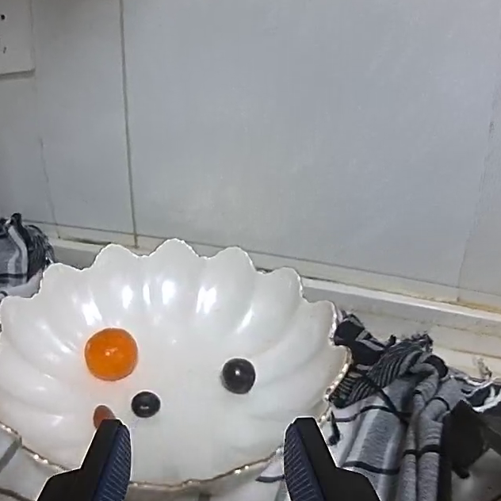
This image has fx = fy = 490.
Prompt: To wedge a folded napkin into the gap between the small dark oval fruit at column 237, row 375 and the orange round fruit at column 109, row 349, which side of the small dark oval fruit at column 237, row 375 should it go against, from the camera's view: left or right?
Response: Left

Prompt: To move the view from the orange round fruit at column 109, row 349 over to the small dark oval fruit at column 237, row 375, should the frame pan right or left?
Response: Right

